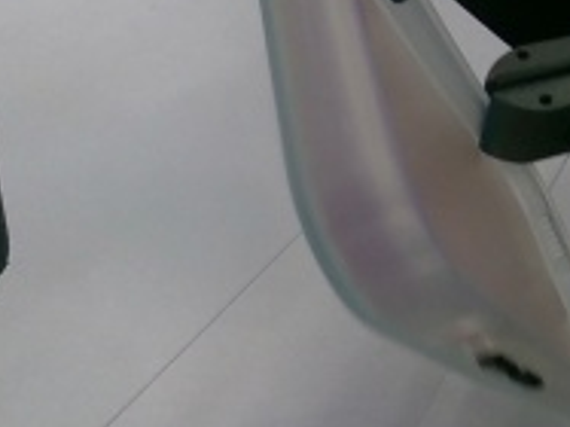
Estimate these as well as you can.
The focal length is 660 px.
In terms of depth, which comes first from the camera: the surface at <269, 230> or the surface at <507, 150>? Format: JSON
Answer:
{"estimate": "surface at <507, 150>"}
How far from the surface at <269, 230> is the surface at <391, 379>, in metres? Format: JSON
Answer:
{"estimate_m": 0.08}
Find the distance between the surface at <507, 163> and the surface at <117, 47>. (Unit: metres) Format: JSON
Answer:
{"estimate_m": 0.22}
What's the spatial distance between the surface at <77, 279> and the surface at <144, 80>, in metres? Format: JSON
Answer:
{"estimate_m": 0.11}
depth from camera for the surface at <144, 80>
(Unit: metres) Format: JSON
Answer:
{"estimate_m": 0.32}
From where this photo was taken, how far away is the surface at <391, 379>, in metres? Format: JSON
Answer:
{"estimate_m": 0.29}
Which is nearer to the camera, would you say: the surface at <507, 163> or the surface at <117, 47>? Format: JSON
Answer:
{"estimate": "surface at <507, 163>"}
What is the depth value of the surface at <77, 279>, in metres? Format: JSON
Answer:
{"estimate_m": 0.25}
